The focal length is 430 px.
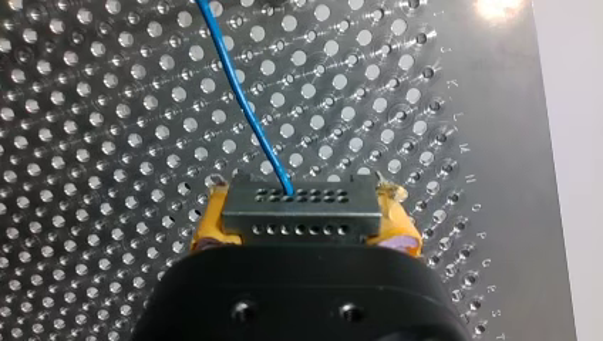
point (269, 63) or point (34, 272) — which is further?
point (34, 272)

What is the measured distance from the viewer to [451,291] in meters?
0.318

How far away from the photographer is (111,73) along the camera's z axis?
0.984 ft

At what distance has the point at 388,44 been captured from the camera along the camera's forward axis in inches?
10.81

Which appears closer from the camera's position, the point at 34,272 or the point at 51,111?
the point at 51,111

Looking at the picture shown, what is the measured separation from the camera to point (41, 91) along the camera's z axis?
0.308m

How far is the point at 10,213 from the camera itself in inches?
13.32

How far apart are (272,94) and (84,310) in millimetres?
241

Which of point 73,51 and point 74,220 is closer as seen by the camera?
point 73,51

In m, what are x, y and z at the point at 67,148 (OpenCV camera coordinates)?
(-0.175, -0.025, 0.319)

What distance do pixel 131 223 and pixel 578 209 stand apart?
33.2cm

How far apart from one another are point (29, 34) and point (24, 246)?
165 mm

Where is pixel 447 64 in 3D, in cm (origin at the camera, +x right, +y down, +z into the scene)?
(9.2, -7.5, 27.4)

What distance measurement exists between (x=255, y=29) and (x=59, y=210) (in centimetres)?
20.7

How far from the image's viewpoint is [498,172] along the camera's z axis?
0.290 metres

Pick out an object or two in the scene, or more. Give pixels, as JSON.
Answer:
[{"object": "connector", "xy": [297, 209]}]

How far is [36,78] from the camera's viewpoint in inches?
12.01

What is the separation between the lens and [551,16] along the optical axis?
10.83 inches
